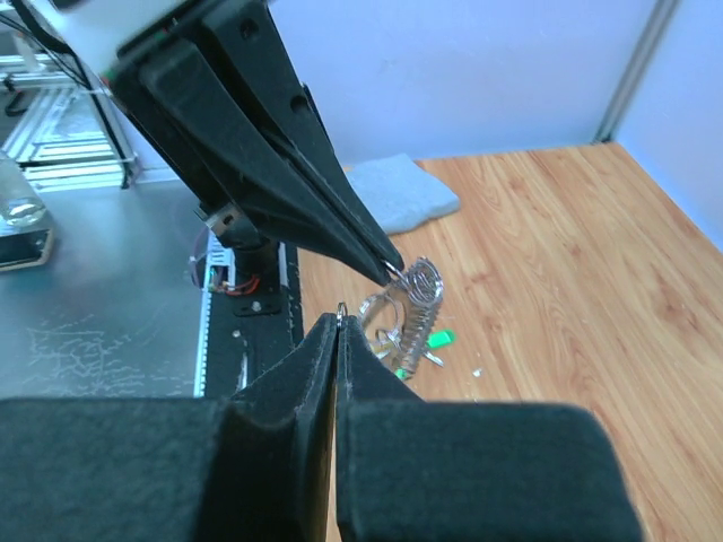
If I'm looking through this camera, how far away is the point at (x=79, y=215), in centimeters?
Around 79.9cm.

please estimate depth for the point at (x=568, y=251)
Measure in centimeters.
73.6cm or so.

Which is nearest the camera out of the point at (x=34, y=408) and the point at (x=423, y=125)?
The point at (x=34, y=408) sits closer.

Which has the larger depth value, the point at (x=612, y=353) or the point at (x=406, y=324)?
The point at (x=612, y=353), I'd say.

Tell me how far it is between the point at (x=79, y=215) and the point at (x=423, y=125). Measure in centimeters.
I'd say 68.5cm.

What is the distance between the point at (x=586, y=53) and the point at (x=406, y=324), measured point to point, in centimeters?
Estimated: 88.7cm.

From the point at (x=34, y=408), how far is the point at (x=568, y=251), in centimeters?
About 79.9cm apart.

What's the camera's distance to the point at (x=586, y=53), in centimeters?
Depth: 84.8cm.

